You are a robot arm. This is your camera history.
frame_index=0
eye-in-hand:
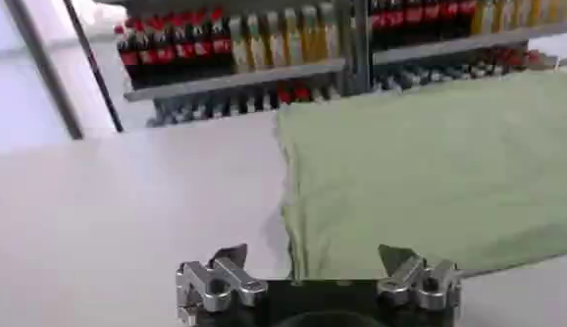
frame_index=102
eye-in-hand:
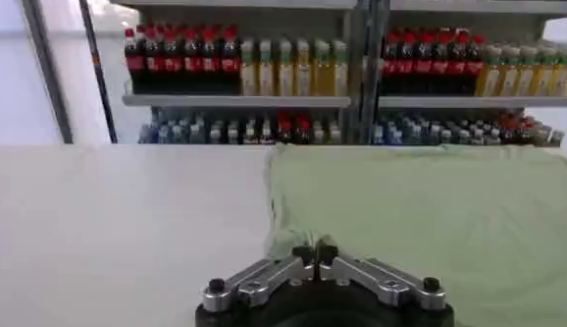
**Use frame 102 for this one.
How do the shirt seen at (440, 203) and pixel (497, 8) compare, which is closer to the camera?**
the shirt seen at (440, 203)

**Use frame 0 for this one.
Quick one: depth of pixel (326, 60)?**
roughly 51.1 inches

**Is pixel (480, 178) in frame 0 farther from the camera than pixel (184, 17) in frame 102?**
no

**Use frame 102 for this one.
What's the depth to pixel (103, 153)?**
roughly 23.0 inches

